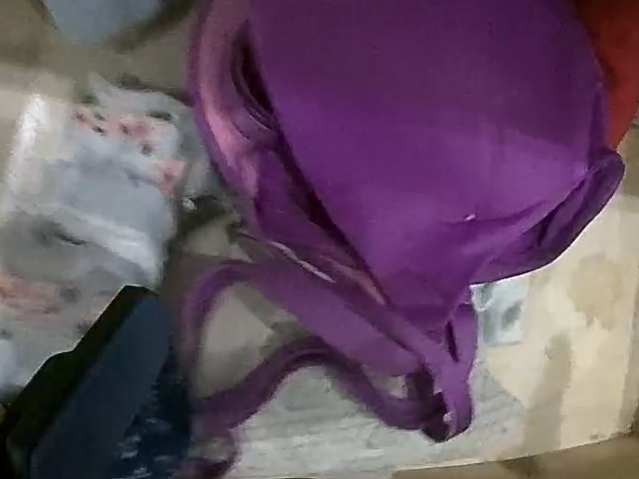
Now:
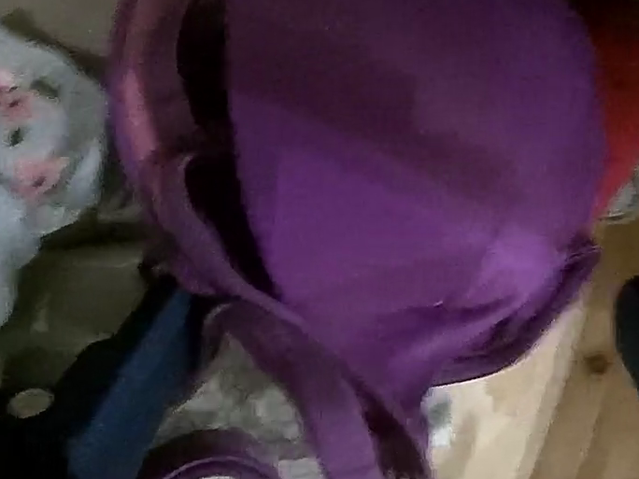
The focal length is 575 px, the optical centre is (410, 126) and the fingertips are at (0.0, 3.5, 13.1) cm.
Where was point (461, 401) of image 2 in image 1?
[550, 316]
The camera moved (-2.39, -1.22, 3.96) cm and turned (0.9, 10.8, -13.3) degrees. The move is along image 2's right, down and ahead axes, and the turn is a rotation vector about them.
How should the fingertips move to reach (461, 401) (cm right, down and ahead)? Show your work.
Same point in image 1: (550, 316)
Lens distortion: significant, but it mostly cancels in the depth
Corrected for the turn = (550, 316) rotated by (-0.9, -10.8, 13.3) degrees = (393, 336)
Parallax in x = 393 - 461 = -68 px
Pixels from centre = 393 - 410 = -17 px
Depth = (focal length * move right - pixels from centre * move ahead) / parallax = (575 * (-2.39) - (-17) * 3.96) / (-68) = (-1374.25 - (-67.32)) / (-68) = -1306.93 / (-68) = 19.2 cm
Right of the camera ≈ 1.8 cm
Down from the camera ≈ 10.1 cm
Offset = (right, down, depth) - fingertips = (1.8, 10.1, 19.2) - (0.0, 3.5, 13.1) = (1.8, 6.6, 6.1) cm
Between the fingers? no
